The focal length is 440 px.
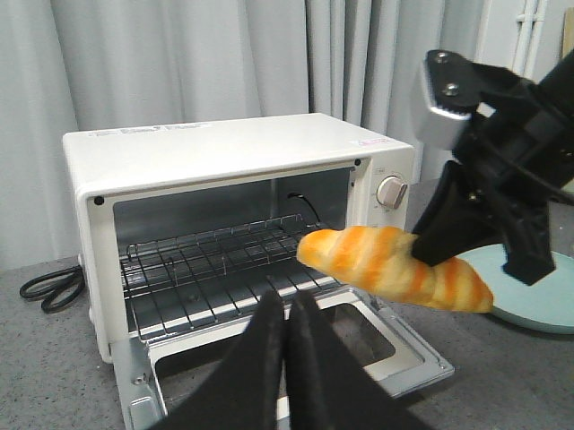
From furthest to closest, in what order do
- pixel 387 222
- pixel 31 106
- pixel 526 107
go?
pixel 31 106 → pixel 387 222 → pixel 526 107

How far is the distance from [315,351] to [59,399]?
42.8 cm

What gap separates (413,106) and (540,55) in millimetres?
934

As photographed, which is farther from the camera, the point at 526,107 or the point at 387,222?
the point at 387,222

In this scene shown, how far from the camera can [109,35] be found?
0.60 meters

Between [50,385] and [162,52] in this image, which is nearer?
[50,385]

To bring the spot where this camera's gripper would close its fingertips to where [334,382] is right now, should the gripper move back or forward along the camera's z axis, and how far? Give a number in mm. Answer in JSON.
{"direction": "back", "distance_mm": 44}

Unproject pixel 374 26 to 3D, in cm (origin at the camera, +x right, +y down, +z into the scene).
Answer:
(15.8, -31.0, 80.8)

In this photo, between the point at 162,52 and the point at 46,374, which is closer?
the point at 46,374

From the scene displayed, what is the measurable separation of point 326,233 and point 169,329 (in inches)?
8.52

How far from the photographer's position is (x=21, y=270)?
2.020 feet

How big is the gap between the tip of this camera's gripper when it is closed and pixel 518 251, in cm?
18.1

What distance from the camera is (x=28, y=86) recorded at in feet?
1.82

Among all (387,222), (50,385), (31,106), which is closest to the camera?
(50,385)

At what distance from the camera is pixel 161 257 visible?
1.867 ft

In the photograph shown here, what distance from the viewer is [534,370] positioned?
1.532 feet

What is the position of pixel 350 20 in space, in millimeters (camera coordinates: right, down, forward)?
(110, -310, 777)

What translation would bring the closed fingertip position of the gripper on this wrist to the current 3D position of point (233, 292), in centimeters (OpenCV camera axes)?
(-6.1, 7.6, 38.7)

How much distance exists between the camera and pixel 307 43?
747 millimetres

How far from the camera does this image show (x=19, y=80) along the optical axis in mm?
552

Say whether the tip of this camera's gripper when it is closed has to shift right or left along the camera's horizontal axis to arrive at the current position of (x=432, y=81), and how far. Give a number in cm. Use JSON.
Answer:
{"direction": "right", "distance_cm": 8.2}

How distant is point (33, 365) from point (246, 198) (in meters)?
0.32

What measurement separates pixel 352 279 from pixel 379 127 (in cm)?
61.9

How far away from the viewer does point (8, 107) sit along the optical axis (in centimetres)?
55.8

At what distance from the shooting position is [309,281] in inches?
20.91

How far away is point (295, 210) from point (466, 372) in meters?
0.30

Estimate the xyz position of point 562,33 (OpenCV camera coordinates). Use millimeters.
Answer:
(634, -377, 1027)
